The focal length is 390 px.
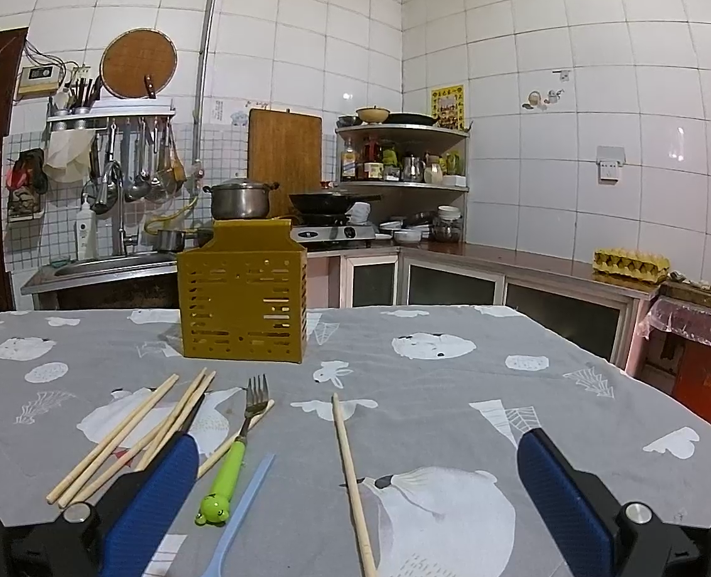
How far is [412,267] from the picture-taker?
1.75 metres

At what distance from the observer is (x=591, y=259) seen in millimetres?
1604

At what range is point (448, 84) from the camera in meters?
2.12

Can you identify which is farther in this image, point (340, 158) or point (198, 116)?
point (340, 158)

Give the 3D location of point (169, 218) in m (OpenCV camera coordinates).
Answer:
(-0.841, -0.331, 1.602)

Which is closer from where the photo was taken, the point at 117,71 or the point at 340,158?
the point at 117,71

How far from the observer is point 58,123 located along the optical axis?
115.0 cm

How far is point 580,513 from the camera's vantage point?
0.06m

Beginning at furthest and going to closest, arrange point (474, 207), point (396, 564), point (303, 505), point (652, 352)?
point (474, 207) > point (652, 352) > point (303, 505) > point (396, 564)

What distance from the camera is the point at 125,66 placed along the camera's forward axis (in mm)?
1329

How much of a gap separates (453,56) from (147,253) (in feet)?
6.71

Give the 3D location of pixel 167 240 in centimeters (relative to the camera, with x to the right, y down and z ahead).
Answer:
(-82.4, -22.3, 155.4)

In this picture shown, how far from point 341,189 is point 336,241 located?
682 millimetres

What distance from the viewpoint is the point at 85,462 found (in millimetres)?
219

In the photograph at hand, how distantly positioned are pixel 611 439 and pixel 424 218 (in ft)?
6.85

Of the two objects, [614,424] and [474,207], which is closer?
[614,424]

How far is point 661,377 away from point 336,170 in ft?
6.60

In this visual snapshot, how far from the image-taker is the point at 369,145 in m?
2.11

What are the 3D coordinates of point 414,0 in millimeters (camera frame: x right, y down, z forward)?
(413, -2054, 2162)

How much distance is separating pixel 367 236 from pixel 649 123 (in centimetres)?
146.3

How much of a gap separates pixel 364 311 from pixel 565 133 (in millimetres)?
1625

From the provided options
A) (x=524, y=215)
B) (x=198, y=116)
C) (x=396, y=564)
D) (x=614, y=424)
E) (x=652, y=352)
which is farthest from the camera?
(x=524, y=215)

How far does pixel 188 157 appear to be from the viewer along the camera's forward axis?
164.4 centimetres
